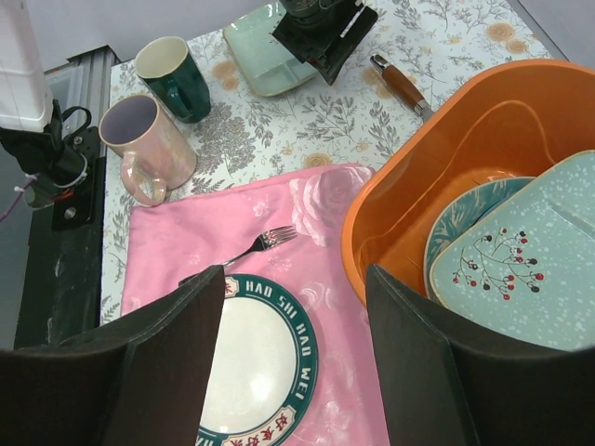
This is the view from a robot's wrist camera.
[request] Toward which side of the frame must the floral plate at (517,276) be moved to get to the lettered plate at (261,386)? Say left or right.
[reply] Left.
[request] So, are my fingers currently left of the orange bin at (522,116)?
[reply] Yep.
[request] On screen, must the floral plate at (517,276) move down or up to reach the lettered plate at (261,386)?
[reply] Down.
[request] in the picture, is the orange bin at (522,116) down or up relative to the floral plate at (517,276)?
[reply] Up.
